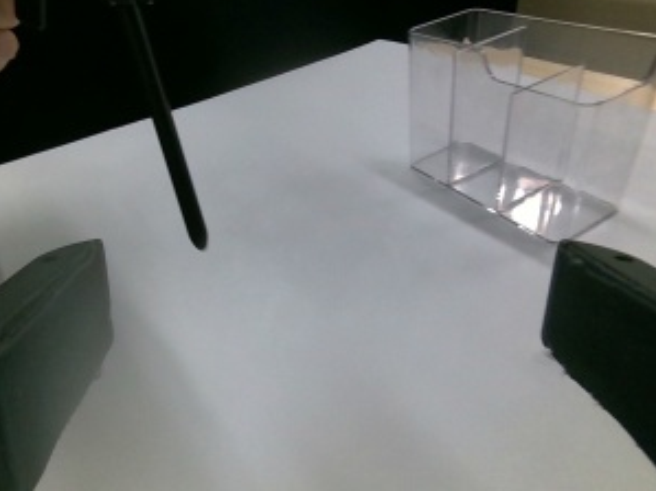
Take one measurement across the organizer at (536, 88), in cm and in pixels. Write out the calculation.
Physical size ≈ 12.1 cm
Edges: (514, 221), (544, 20)
Apparent size = √((544 − 514)² + (221 − 20)²) = 203 px
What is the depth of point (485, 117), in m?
0.27
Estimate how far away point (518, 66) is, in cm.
29.9
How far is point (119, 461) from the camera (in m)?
0.20
